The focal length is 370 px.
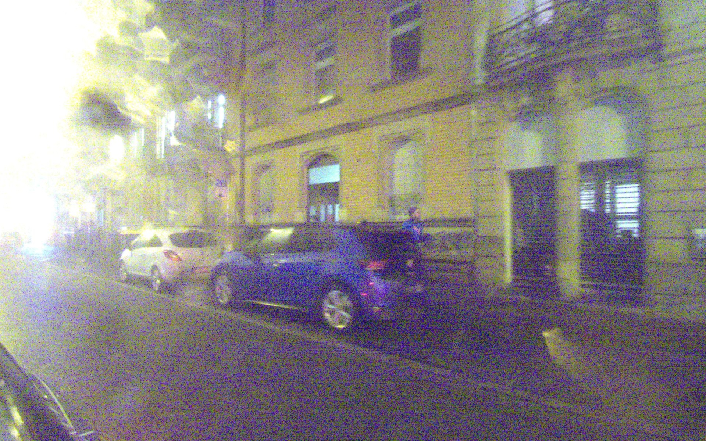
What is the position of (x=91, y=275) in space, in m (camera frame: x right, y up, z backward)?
(-8.53, -1.82, -12.24)

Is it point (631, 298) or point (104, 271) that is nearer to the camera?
point (631, 298)

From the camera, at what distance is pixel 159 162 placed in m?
16.8

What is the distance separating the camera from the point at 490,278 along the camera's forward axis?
7.28 metres

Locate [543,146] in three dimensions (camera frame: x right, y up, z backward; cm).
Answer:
(377, 135, -705)

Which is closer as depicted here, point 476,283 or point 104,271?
point 476,283

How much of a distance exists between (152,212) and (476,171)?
16.8 metres

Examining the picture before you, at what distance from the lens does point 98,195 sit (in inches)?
989

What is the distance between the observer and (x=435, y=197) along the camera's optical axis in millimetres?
8294

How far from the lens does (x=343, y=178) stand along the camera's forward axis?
12533 millimetres

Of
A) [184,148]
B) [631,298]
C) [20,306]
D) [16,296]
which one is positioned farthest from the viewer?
[184,148]

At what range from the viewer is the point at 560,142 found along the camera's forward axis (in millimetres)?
6785

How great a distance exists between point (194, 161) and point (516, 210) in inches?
439

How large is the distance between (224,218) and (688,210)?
42.4 ft

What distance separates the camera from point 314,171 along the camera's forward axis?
38.5ft

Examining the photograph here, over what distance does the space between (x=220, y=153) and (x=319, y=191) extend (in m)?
5.52

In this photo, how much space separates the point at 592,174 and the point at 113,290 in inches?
424

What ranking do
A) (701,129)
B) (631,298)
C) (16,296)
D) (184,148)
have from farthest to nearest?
(184,148)
(16,296)
(631,298)
(701,129)

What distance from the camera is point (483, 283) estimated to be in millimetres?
7377

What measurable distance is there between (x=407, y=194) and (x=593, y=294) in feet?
14.0

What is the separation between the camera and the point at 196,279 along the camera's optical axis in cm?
847

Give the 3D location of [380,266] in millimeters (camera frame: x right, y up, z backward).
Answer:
(428, -597, -4804)

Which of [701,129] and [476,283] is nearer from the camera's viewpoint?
[701,129]
